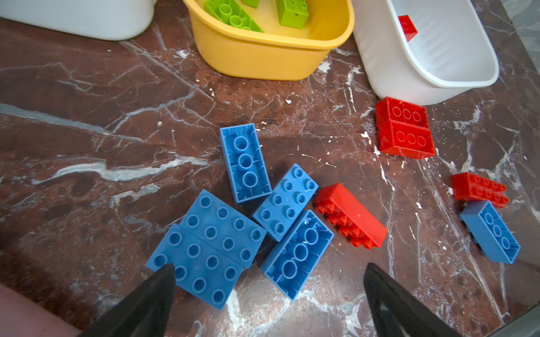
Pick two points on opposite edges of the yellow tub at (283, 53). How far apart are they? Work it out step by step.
Real span ≈ 14.1 cm
Edges: (195, 40), (345, 40)
Apparent span = 345 − 195 = 150 px
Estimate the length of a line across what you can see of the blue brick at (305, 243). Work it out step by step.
Real span ≈ 6.4 cm
Edges: (276, 284), (321, 221)
Apparent span = √((321 − 276)² + (284 − 221)²) = 77 px
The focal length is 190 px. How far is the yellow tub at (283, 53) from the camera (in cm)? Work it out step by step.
Distance = focal length × real span / apparent span = 190 × 14.1 / 150 = 17.9 cm
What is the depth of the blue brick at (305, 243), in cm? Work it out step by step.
Distance = focal length × real span / apparent span = 190 × 6.4 / 77 = 15.8 cm
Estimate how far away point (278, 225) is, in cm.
16.4
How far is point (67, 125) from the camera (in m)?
0.158
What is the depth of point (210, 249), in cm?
14.7
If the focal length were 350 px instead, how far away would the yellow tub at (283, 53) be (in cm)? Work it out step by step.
Distance = focal length × real span / apparent span = 350 × 14.1 / 150 = 32.9 cm
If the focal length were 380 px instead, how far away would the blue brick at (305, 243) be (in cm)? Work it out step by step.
Distance = focal length × real span / apparent span = 380 × 6.4 / 77 = 31.6 cm
